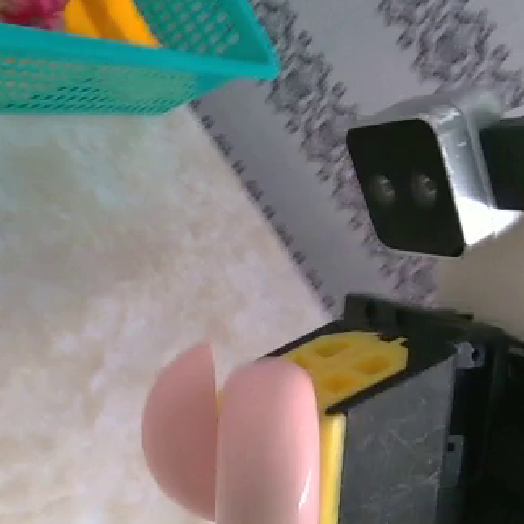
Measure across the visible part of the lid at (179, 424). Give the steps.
Real size: about 3.5 cm
Edge pixels: (179, 354), (179, 505)
Size in the image = 505 - 354 = 151 px
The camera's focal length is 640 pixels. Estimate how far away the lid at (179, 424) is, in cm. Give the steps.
Depth = focal length * real size / size in the image = 640 * 3.5 / 151 = 14.8 cm
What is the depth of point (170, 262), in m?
0.481
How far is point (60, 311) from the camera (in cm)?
38.5
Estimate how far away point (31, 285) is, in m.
0.376
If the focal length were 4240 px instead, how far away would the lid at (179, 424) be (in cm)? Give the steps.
Depth = focal length * real size / size in the image = 4240 * 3.5 / 151 = 98.3 cm
